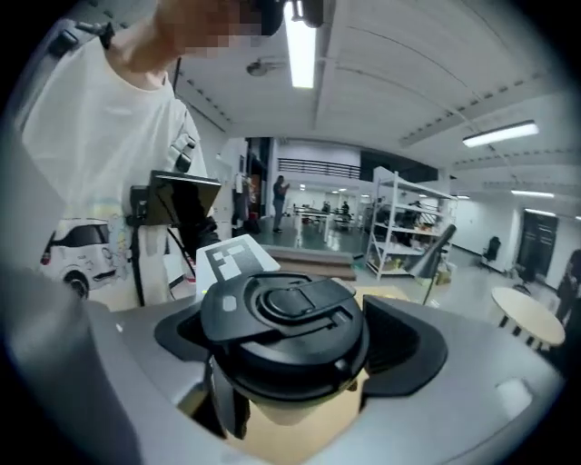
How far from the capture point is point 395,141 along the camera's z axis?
6.895 ft

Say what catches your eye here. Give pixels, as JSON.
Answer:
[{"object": "lid", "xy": [286, 318]}]
